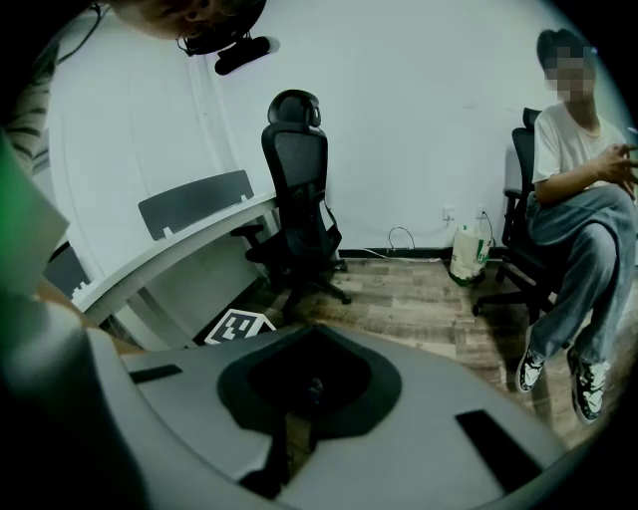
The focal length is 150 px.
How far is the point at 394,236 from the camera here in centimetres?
111.9

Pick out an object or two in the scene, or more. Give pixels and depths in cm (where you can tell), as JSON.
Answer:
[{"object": "white bag", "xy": [466, 254]}, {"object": "seated person", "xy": [574, 199]}, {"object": "curved white worktop", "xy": [190, 245], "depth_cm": 36.9}, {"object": "black office chair", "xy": [299, 199], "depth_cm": 72.5}]

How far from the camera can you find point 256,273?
1.374 m

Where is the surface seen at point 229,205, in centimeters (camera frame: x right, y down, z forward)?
(-63.3, -34.9, 99.4)

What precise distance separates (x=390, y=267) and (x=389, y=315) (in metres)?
0.465

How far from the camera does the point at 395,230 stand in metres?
1.091

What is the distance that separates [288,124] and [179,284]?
1.115m

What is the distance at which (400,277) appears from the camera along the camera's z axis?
3.286 feet

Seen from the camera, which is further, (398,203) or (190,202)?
(398,203)

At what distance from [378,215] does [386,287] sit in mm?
537

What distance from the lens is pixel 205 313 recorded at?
934 millimetres

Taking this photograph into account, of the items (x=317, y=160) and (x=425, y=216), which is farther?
(x=425, y=216)

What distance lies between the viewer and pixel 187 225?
29.70 inches

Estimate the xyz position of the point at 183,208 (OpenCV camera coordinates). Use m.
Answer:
(-0.800, -0.270, 0.722)

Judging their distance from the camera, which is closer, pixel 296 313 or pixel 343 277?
pixel 296 313

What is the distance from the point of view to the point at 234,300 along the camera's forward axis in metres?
1.151

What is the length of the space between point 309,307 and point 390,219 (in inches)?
34.59

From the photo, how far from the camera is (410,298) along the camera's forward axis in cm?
82.3
